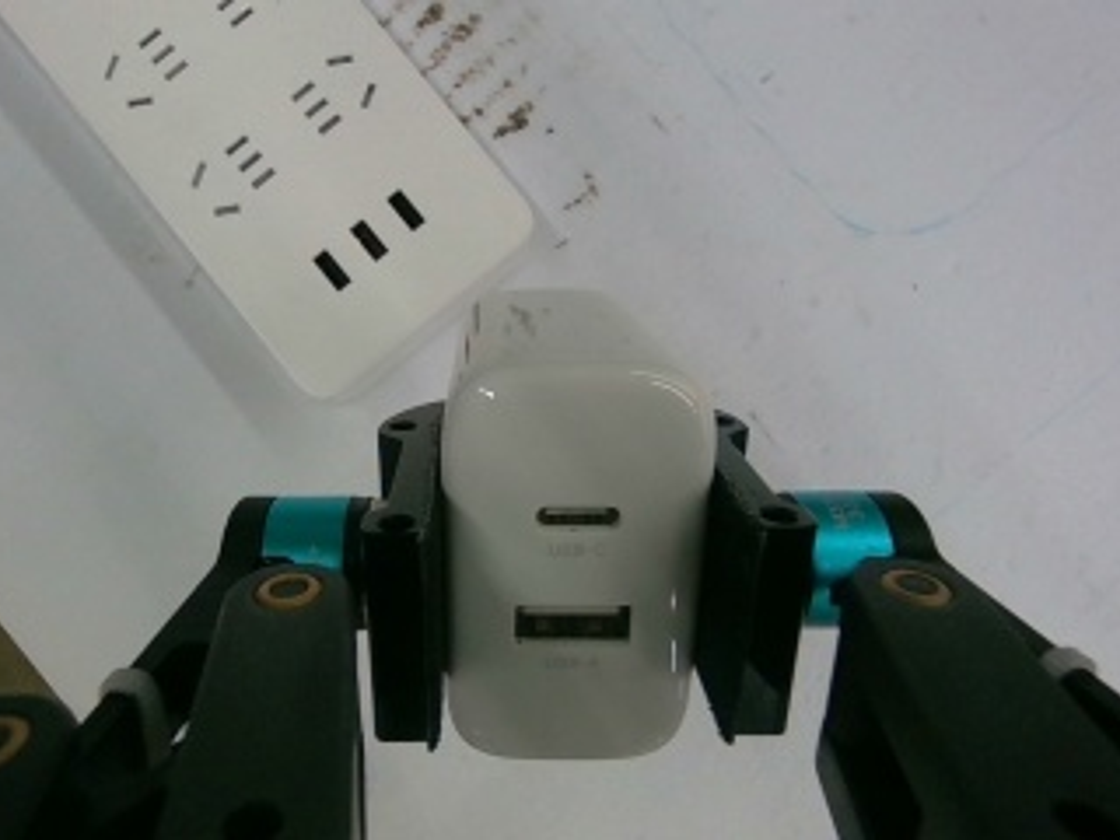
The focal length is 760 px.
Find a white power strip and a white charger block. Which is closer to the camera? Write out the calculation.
White power strip: pixel (344, 211), depth ~ 22.2 cm
White charger block: pixel (575, 442), depth ~ 8.2 cm
Comparison: 8.2 < 22.2
Answer: white charger block
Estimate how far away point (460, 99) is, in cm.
25.2
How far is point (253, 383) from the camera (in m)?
0.251
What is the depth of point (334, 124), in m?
0.223
